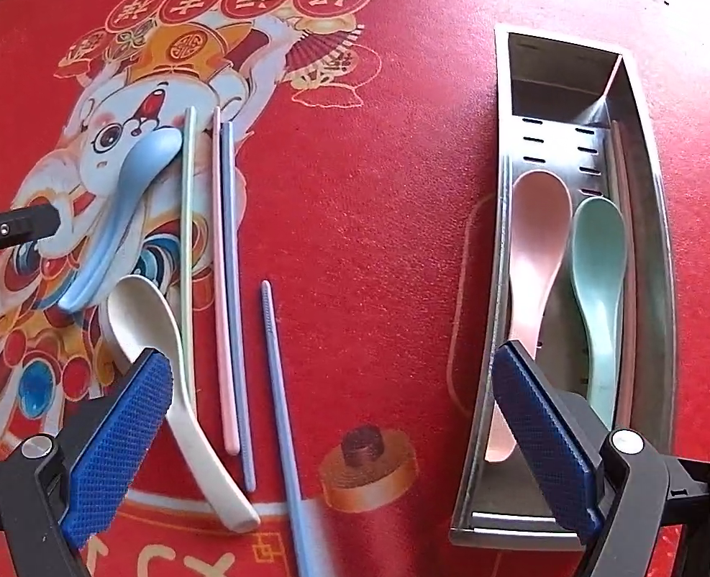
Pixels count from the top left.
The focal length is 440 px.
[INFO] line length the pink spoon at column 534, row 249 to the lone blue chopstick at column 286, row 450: 157 millimetres
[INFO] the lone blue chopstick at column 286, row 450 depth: 202 millimetres
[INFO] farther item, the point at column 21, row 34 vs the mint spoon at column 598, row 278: the point at column 21, row 34
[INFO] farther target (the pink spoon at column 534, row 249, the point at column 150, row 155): the point at column 150, row 155
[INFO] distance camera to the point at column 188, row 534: 193 millimetres
